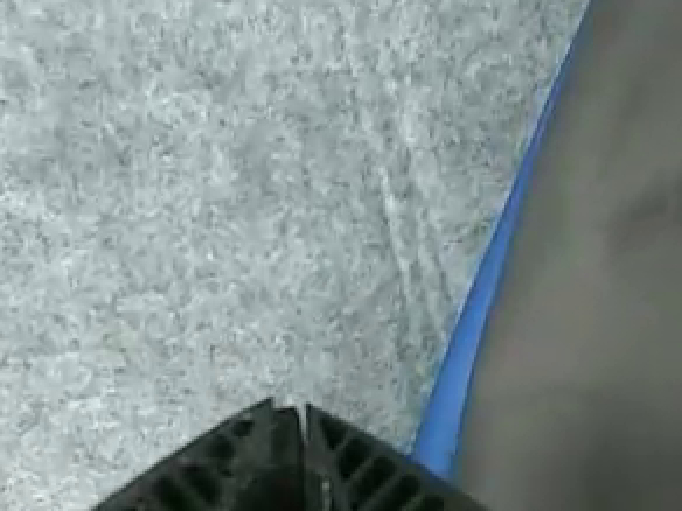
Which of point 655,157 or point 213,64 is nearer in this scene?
point 655,157

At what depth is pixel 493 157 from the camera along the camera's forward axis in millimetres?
231

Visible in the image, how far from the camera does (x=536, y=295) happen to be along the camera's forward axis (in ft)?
0.639

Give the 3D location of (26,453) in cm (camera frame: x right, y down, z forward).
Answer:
(-7.4, 4.7, 25.1)

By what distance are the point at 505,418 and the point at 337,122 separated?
75 millimetres

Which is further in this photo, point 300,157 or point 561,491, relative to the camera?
point 300,157

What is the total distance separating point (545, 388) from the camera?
19.4 cm

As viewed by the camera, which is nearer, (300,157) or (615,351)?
(615,351)

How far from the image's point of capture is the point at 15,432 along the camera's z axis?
0.250 metres

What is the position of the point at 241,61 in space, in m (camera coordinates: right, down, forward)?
(-0.021, -0.041, 0.228)

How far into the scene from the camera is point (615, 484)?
192mm

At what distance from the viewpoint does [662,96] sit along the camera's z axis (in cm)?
18.9

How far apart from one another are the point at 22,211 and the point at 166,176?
0.033 m

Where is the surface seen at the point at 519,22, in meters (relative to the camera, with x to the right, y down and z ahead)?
(0.038, -0.049, 0.225)

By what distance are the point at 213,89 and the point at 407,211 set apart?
0.162 ft

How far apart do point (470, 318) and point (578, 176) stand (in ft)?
0.133

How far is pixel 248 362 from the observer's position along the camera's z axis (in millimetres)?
244

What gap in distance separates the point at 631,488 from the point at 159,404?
11.1 cm

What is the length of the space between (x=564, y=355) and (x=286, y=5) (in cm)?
9.4

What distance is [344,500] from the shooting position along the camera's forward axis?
11.4 centimetres

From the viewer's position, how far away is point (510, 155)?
0.758 feet
